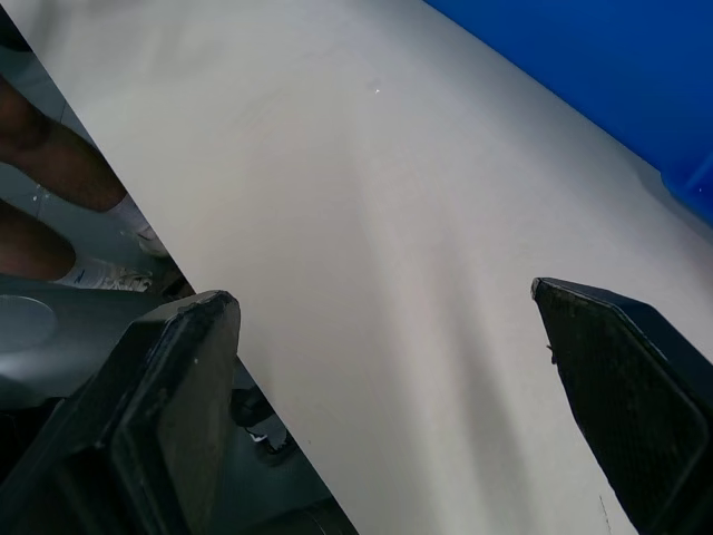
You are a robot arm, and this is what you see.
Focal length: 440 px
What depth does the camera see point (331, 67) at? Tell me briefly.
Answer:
It's roughly 25.5 centimetres from the lens.
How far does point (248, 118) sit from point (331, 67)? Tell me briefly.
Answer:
5.7 centimetres or so.
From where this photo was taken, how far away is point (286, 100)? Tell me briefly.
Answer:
About 25.2 centimetres from the camera.
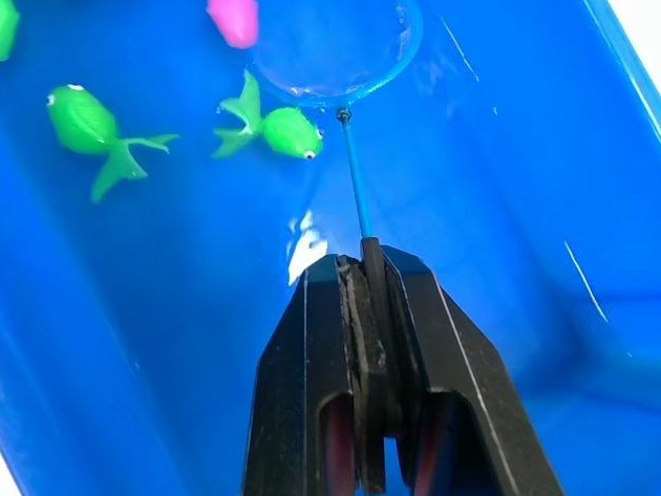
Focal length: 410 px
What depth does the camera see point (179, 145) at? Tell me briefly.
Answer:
It's roughly 15.8 centimetres from the lens.
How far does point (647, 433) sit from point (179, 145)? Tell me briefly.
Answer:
18.7 centimetres or so.
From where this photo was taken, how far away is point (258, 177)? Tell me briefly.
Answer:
About 16.5 centimetres from the camera.
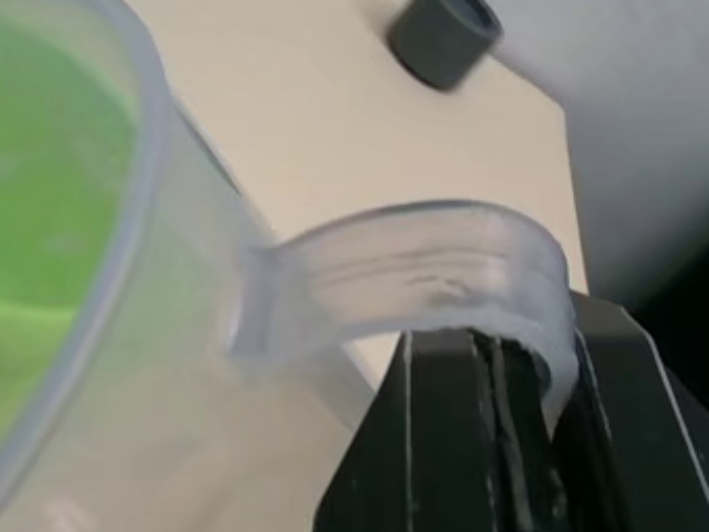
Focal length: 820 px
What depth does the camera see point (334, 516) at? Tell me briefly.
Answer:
It's roughly 6.1 centimetres from the lens.
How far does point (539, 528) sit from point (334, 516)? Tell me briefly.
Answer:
1.6 centimetres or so.
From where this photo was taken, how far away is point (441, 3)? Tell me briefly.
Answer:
About 56.7 centimetres from the camera.
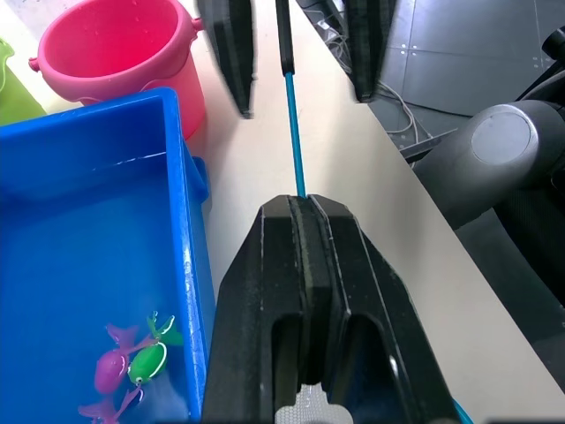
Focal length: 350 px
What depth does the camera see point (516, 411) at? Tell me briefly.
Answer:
It's roughly 20.8 centimetres from the lens.
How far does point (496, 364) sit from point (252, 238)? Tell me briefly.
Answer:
23.1 centimetres or so.
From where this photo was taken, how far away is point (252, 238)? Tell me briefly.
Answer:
About 6.9 centimetres from the camera.
